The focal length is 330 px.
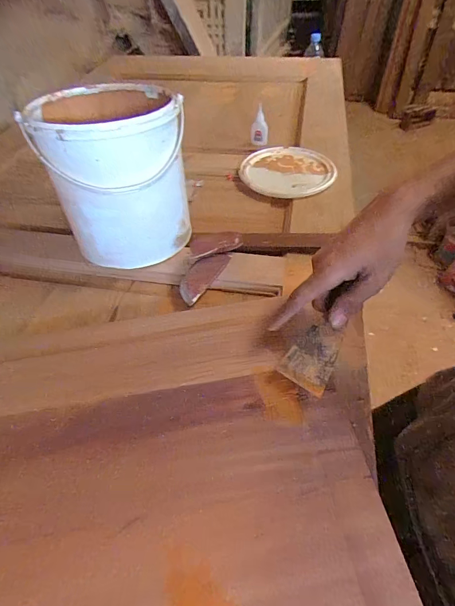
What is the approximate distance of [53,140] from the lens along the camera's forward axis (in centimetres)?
34.9

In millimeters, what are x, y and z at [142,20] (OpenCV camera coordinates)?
(-377, -1260, 1466)

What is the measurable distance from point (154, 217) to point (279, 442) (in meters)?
0.310

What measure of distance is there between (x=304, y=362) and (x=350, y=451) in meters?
0.086

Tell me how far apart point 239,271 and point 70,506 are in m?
0.320

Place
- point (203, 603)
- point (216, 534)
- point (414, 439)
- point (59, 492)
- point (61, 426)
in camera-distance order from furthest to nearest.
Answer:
point (414, 439) > point (61, 426) > point (59, 492) > point (216, 534) > point (203, 603)

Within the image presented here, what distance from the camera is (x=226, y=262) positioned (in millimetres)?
462

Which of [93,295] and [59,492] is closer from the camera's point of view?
[59,492]

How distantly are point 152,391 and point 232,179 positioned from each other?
1.495 ft

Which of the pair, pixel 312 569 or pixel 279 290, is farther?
pixel 279 290

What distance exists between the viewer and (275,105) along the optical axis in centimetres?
106.4

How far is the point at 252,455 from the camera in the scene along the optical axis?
290mm

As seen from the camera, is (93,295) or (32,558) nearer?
(32,558)

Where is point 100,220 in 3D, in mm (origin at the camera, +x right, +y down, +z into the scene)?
(-160, -104, 413)

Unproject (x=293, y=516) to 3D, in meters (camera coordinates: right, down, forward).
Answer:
(0.052, 0.169, 0.259)

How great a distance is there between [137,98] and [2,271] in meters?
0.326

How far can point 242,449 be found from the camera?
0.293 m

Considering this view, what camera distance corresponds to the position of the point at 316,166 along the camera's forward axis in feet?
2.099

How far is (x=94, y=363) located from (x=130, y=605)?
21.1 centimetres

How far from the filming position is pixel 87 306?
1.422ft

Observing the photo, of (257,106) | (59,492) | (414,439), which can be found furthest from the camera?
(257,106)

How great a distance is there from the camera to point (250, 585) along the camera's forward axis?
23.2cm

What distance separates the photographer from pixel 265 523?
25.7 centimetres
